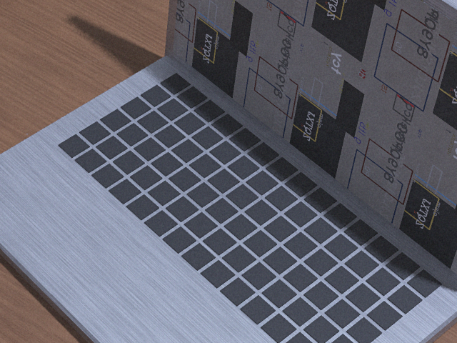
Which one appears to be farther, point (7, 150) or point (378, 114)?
point (7, 150)

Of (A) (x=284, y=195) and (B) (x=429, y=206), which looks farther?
(A) (x=284, y=195)

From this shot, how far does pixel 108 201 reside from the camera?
853 mm

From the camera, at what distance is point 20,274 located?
0.822 metres

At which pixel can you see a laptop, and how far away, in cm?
[254,181], 86.6 cm

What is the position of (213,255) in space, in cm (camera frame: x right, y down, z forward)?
(-1.0, 5.5, 82.3)

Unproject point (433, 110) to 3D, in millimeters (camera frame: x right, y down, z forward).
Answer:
(124, -37, 759)

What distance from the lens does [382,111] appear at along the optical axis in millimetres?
794

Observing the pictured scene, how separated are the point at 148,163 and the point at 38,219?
3.48 inches

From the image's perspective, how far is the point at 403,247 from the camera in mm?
831

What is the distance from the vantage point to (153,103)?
0.915m

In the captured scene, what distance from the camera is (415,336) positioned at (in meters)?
0.784

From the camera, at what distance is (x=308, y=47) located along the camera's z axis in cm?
82.2

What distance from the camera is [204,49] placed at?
910 millimetres

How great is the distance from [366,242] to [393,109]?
3.91 inches

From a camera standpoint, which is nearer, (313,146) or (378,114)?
(378,114)

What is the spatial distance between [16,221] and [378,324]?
0.251 meters

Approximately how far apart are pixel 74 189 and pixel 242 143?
12.4 centimetres
